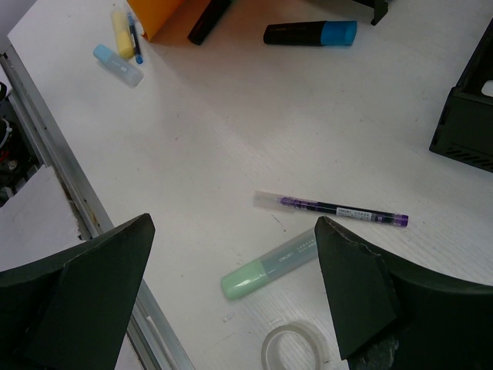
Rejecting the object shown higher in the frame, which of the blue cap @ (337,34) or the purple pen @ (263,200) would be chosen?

The purple pen.

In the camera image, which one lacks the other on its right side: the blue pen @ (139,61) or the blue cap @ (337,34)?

The blue cap.

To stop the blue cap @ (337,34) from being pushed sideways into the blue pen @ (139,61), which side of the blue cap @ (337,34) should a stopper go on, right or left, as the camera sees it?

Left.

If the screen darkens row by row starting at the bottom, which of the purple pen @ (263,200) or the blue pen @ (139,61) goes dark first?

The purple pen.

